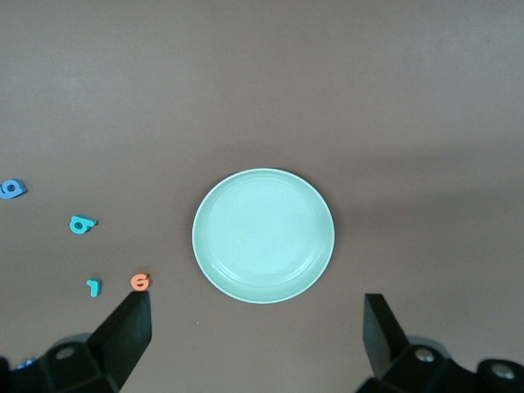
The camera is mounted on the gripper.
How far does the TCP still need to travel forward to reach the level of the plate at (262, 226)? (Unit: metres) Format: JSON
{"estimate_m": 0.358}
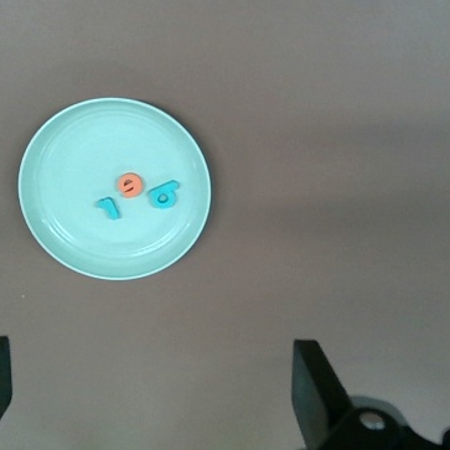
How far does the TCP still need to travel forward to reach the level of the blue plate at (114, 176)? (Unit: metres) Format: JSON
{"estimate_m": 0.355}
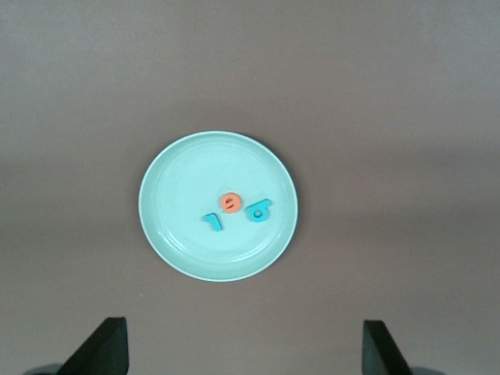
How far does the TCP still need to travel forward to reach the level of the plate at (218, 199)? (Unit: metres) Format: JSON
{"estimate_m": 0.359}
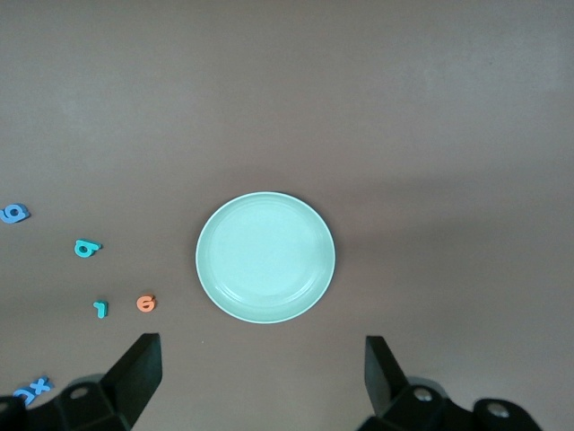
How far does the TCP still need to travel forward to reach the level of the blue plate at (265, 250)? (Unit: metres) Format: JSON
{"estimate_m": 0.350}
